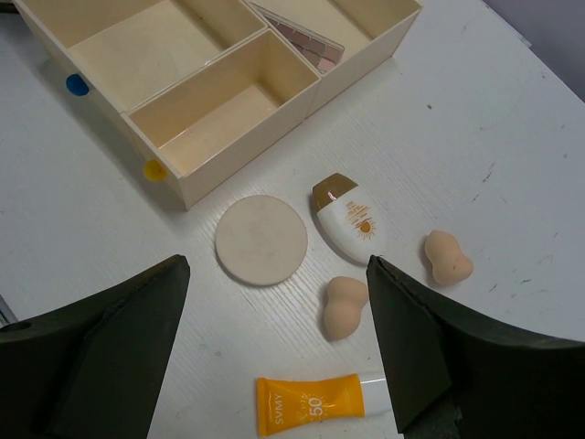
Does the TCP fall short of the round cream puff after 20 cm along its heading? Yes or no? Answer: no
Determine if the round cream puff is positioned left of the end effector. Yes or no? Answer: yes
